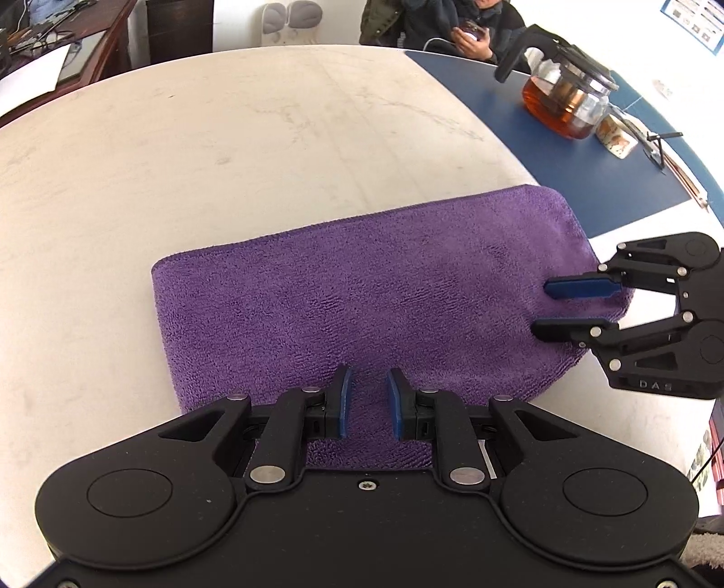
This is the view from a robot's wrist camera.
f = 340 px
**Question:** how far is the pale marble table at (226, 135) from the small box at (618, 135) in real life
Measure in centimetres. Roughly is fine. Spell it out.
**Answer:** Sixty-five centimetres

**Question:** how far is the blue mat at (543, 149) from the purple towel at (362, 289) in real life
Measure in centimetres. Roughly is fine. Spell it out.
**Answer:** Thirty-three centimetres

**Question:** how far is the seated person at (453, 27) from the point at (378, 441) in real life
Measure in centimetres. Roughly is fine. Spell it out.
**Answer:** One hundred twenty-two centimetres

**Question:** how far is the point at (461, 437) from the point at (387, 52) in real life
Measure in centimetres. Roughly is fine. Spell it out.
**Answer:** Fifty centimetres

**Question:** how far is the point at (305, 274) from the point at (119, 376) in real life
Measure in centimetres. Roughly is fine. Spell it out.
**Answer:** Eleven centimetres

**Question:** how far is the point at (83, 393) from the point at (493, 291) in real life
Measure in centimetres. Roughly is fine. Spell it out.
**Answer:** Twenty-five centimetres

